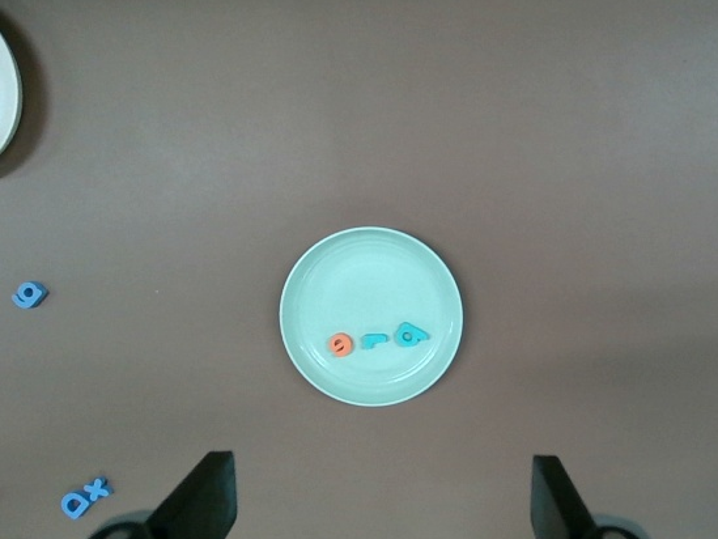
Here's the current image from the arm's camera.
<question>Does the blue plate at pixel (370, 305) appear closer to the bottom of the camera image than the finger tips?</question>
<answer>no</answer>
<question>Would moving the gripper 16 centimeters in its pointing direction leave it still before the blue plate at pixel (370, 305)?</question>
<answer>yes</answer>
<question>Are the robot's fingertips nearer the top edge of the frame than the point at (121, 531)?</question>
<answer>yes</answer>
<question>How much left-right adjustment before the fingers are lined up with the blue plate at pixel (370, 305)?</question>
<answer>4.2 centimeters left</answer>
